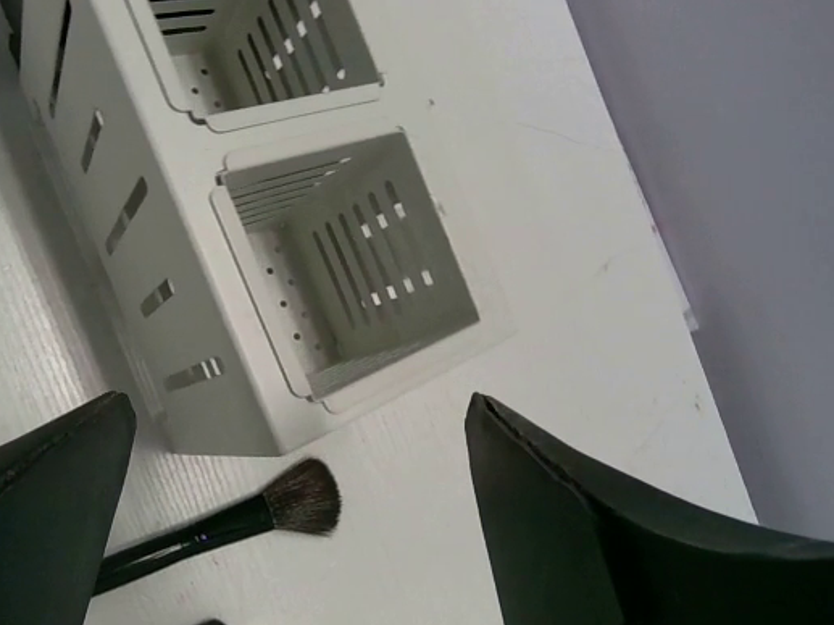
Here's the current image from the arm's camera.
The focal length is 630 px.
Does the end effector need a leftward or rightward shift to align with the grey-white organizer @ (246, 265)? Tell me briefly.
Left, that's it.
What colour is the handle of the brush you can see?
Black.
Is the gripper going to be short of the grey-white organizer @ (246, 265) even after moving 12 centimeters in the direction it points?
no
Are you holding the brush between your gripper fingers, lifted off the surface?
No, the brush is lying on the surface.
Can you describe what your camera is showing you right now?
I see a pale surface with a slotted, open-topped plastic organizer standing on it, and its visible compartments look empty. A makeup-style brush lies next to the organizer, close to my dark gripper fingers at the bottom of the view. Beyond the edge of the surface, on the right, is a plain greyish-purple area.
